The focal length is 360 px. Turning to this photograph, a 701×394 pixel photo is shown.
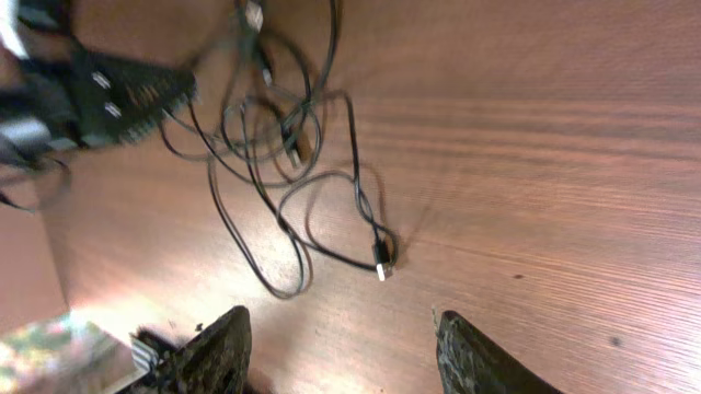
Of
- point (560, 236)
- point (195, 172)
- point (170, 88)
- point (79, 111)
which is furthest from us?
point (195, 172)

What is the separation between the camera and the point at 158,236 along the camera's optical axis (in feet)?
1.672

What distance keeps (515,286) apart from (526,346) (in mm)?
45

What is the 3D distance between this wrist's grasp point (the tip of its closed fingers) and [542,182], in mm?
181

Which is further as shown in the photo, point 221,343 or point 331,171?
point 331,171

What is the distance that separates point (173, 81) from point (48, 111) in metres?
0.085

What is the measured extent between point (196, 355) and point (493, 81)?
8.80 inches

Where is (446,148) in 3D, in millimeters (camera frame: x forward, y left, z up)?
(250, -70, 33)

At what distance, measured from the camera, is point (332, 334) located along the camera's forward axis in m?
0.353

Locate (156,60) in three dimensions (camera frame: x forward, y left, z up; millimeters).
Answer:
(420, 228, 161)

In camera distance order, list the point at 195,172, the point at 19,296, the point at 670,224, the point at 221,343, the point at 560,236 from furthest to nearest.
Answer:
the point at 19,296
the point at 195,172
the point at 560,236
the point at 670,224
the point at 221,343

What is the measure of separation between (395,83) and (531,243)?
145 millimetres

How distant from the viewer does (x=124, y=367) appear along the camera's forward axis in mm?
2181

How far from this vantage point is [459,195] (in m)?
0.252

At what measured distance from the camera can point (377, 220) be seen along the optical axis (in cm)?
29.5

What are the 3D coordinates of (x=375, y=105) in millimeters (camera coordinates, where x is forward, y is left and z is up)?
(274, -21, 70)

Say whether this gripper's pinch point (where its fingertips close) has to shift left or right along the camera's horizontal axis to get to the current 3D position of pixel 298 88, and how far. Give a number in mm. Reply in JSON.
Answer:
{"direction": "left", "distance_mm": 43}

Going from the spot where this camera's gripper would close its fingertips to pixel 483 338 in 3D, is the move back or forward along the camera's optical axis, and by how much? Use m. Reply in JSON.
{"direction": "back", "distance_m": 0.020}

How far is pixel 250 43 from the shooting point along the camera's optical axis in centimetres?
33.1

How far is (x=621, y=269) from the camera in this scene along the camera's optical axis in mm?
207

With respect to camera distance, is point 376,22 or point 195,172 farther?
point 195,172

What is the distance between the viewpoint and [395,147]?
0.890ft

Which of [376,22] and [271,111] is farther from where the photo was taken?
[271,111]

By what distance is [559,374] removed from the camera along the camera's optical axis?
0.240m

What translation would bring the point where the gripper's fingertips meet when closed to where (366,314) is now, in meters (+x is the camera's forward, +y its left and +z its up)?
(0.229, -0.018, -0.074)

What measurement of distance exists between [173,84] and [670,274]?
0.355m

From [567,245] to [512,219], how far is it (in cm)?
3.6
